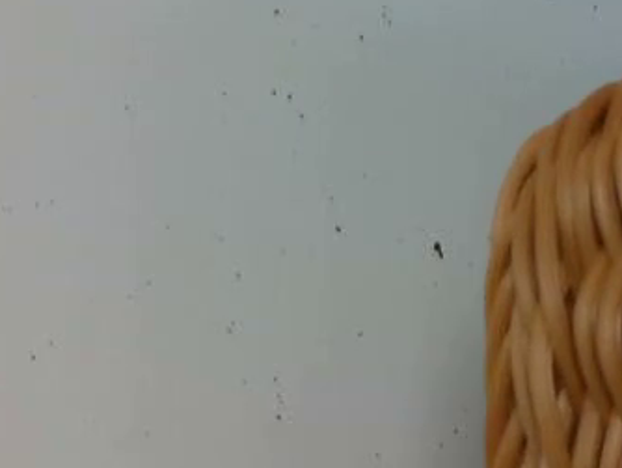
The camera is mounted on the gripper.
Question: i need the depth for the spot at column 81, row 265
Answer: 21.7 centimeters

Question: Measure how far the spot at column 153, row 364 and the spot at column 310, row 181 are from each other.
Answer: 5.7 centimeters

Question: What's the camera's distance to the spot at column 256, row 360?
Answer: 23.2 centimeters

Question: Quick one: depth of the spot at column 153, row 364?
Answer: 22.0 centimeters

